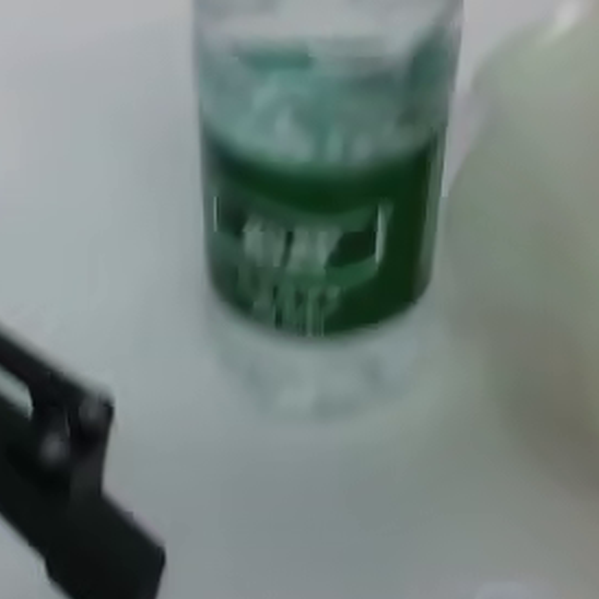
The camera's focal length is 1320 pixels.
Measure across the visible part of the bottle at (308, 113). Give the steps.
Physical span ≈ 5.4 cm
Endpoints: (202, 113), (447, 113)
Span in pixels = 447 - 202 = 245 px
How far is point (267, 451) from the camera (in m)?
0.342
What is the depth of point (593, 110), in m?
0.373
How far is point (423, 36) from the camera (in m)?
0.273
